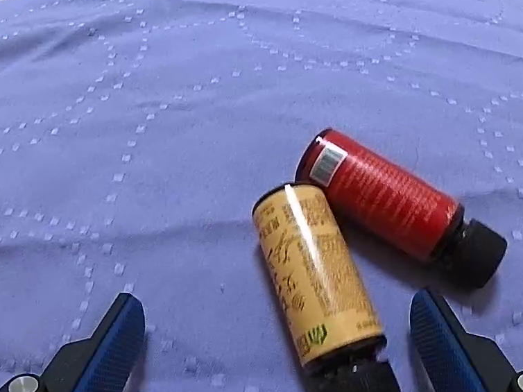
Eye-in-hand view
1. Want the purple cloth at pixel 63,152 farther from the image centre? Push it from which side, left or right?
(A) left
(B) right
B
2. If the camera swivels sideways, in which direction, right or left, is the purple cloth at pixel 63,152 lost before it is ever centred?
(A) left
(B) right
B
